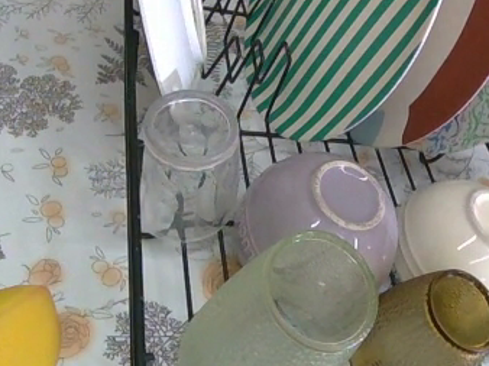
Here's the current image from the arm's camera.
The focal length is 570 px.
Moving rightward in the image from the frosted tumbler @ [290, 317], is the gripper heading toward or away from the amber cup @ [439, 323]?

Toward.

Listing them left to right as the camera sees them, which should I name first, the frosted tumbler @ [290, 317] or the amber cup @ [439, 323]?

The frosted tumbler.

